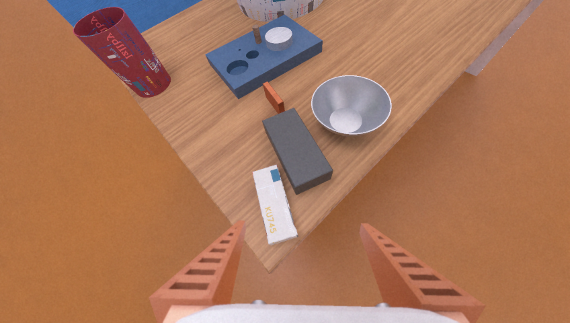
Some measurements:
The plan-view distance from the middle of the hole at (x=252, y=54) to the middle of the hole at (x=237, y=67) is 0.042 meters.
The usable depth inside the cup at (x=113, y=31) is 0.119 meters.
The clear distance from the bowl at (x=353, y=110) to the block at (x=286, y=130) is 0.018 meters.
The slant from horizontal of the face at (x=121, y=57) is 89 deg.
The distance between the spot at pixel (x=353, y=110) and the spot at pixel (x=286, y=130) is 0.124 meters.
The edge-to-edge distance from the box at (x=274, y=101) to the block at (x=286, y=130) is 0.018 meters.
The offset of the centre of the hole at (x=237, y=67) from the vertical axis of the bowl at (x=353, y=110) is 0.220 meters.
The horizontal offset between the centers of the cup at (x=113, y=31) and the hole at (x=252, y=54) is 0.214 meters.
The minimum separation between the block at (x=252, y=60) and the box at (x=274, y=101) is 0.031 meters.
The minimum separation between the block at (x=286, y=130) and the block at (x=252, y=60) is 0.096 meters.
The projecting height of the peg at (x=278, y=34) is 0.015 meters.
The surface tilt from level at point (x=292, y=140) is 0 deg.
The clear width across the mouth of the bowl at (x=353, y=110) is 0.107 meters.
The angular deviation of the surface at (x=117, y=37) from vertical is 0 deg.
